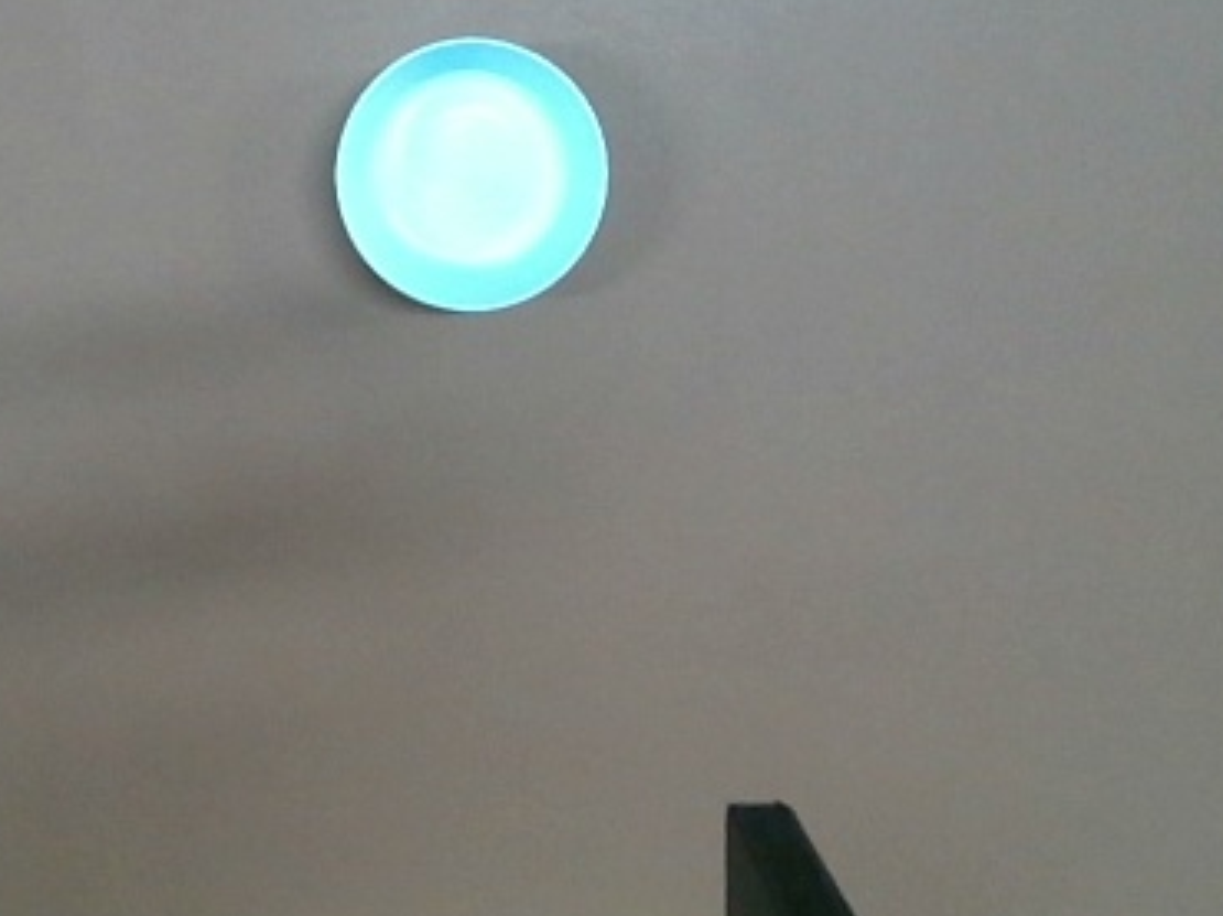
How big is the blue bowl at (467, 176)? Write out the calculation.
Actual size ≈ 12.3 cm
Opposite edges: (472, 38), (472, 312)
Apparent size = 312 - 38 = 274 px
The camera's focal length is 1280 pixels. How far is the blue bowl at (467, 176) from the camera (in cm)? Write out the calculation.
Depth = focal length * actual size / apparent size = 1280 * 12.3 / 274 = 57.5 cm
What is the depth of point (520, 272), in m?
0.59
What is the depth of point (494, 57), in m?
0.57
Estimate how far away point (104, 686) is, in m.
0.65
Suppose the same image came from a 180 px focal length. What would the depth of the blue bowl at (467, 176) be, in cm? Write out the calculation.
Depth = focal length * actual size / apparent size = 180 * 12.3 / 274 = 8.1 cm
